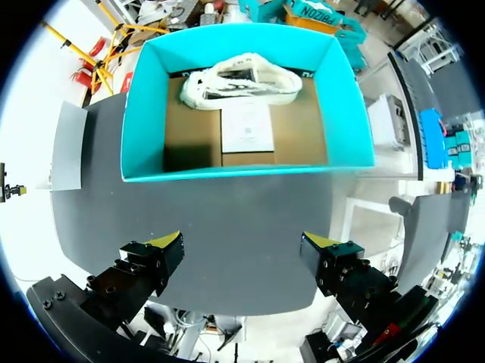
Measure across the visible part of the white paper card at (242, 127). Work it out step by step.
True span ≈ 11.1 cm
Edges: (222, 128), (271, 127)
Apparent span = √((271 − 222)² + (128 − 127)²) = 49 px
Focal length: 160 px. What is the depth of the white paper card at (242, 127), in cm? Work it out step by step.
Depth = focal length × true span ÷ apparent span = 160 × 11.1 ÷ 49 = 36.2 cm
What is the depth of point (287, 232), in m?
0.353
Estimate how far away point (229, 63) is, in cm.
25.5
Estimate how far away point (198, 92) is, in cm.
28.3
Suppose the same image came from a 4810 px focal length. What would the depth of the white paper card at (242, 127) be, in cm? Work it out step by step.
Depth = focal length × true span ÷ apparent span = 4810 × 11.1 ÷ 49 = 1089.6 cm
